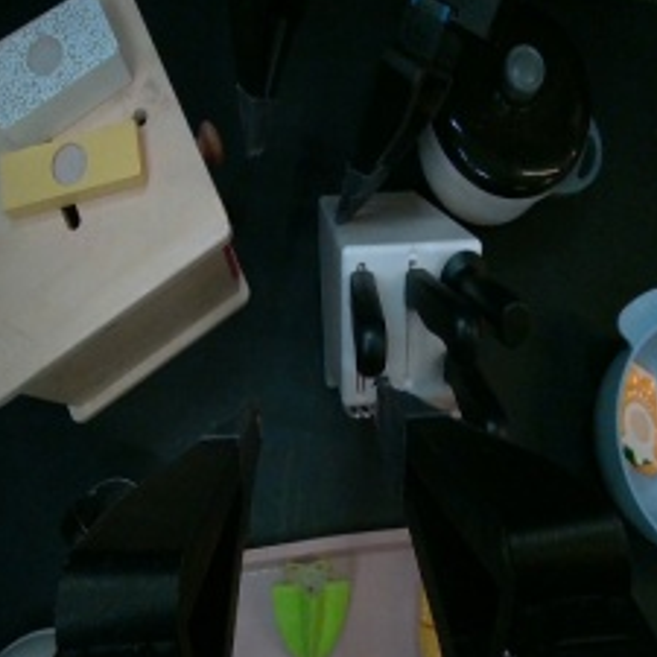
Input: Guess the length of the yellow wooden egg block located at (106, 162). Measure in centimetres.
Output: Maybe 7.3 centimetres.
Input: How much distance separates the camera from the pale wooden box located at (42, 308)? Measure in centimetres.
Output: 23.6 centimetres.
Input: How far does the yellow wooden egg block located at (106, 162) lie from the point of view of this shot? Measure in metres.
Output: Looks like 0.239 metres.
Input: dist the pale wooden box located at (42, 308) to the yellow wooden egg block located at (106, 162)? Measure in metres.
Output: I get 0.066 metres.
